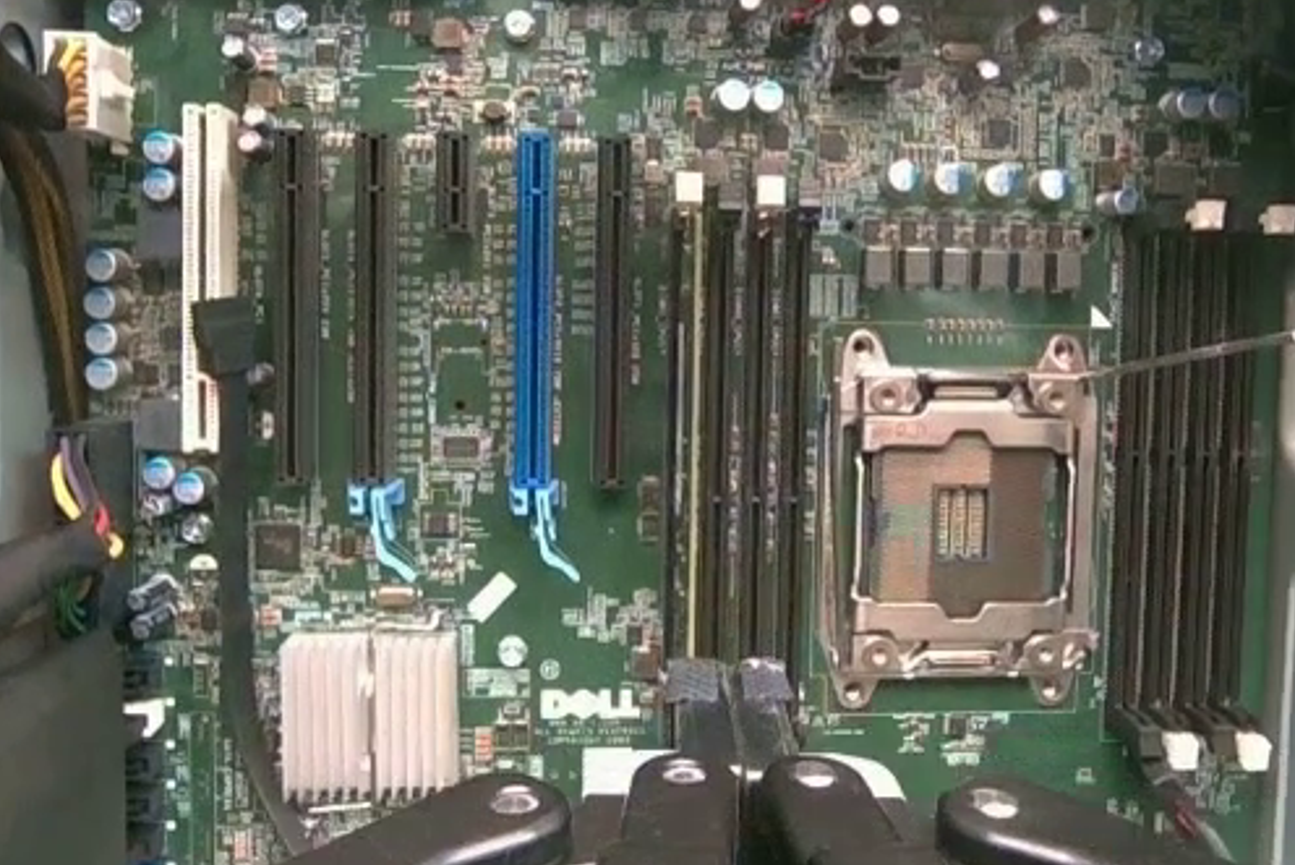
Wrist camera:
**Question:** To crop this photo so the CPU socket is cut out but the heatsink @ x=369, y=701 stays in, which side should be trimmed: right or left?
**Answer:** right

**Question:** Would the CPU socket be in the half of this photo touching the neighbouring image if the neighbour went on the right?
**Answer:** yes

